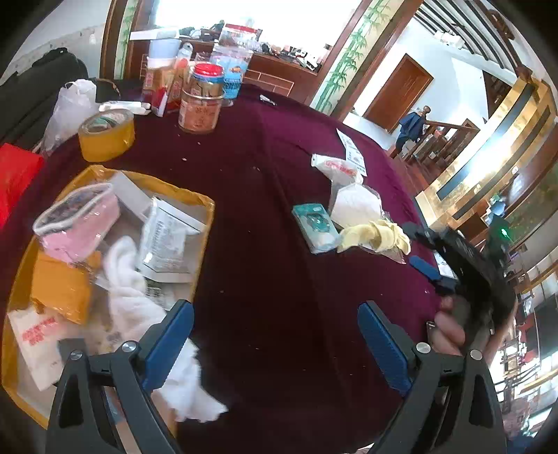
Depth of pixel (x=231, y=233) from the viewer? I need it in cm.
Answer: 26.8
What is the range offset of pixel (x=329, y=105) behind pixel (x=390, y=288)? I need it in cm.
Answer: 87.8
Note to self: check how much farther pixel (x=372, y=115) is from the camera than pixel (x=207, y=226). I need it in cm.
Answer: 339.0
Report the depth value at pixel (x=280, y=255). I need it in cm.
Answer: 27.7
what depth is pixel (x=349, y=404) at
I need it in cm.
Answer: 19.2
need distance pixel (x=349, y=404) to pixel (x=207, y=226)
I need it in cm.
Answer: 26.8
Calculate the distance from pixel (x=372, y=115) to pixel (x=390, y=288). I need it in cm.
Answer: 461.4
